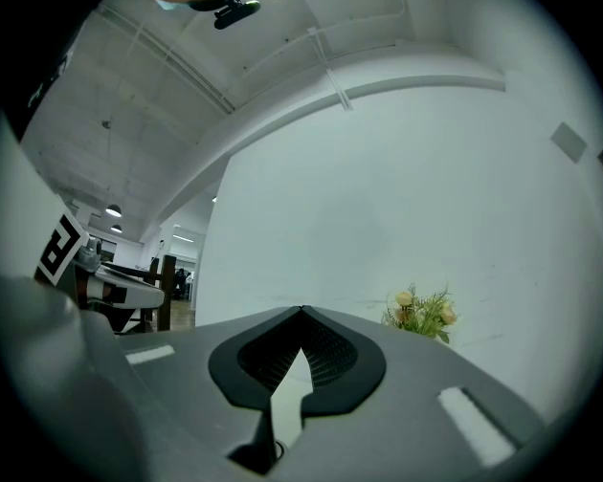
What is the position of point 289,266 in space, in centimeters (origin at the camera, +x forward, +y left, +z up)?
(52.5, 4.4, -9.3)

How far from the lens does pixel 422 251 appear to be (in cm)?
33.2

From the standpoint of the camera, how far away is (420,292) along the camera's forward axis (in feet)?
1.011

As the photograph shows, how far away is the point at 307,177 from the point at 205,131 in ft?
9.728

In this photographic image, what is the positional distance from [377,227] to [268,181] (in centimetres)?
58.4

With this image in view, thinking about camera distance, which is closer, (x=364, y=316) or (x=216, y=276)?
(x=364, y=316)

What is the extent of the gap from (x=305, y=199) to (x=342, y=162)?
0.220 metres

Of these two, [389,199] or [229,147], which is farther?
[229,147]

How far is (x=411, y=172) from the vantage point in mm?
395

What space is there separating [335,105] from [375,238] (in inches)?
34.48

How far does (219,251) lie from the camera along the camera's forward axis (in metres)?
0.770

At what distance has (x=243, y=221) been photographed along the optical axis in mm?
732

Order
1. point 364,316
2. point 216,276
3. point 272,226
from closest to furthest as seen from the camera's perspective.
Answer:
point 364,316
point 272,226
point 216,276

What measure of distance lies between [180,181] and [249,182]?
1.963 m

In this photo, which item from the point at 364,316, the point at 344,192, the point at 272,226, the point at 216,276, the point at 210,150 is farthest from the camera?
the point at 210,150

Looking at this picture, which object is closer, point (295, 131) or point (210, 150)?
point (295, 131)

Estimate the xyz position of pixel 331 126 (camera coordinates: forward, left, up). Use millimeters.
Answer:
(633, -157, 603)

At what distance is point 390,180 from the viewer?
428mm

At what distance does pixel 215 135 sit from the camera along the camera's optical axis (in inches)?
62.23

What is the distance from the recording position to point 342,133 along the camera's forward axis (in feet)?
1.920

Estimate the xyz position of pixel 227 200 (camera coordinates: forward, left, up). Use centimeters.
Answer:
(89.3, 49.9, 27.1)

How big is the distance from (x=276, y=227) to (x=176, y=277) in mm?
5456

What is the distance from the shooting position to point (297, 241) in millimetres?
539
